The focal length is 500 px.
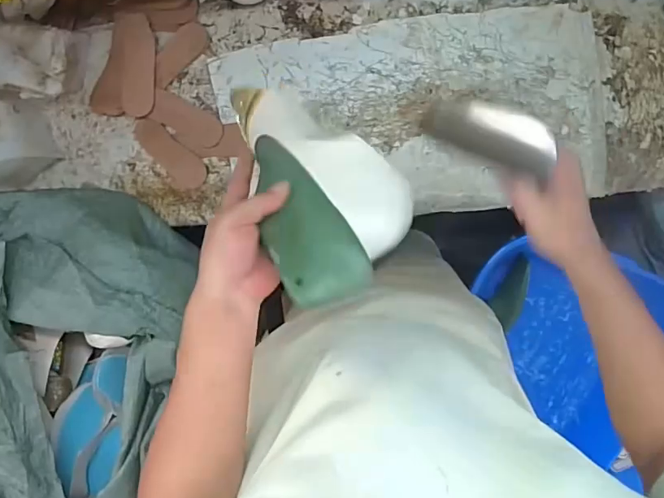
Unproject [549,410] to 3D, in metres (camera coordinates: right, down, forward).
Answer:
(0.504, 0.375, 1.021)

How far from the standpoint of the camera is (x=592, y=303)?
1.329ft

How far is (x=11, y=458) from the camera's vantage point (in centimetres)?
63.5

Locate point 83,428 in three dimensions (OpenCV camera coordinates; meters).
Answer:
(-0.437, 0.350, 0.803)

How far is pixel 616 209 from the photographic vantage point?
3.701 feet

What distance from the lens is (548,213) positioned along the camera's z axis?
39.3 centimetres

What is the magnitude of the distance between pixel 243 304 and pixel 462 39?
486 mm

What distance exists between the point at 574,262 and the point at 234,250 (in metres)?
0.30

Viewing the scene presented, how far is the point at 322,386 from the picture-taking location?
414 mm

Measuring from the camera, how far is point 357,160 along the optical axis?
0.44m

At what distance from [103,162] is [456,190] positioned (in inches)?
21.61

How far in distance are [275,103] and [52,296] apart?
40.7cm

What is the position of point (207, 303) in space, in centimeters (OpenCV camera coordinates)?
(-10.5, 4.8, 42.1)

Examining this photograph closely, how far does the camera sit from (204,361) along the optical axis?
414 mm

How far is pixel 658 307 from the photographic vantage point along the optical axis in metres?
0.87

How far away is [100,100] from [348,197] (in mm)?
497

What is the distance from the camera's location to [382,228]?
1.433 ft
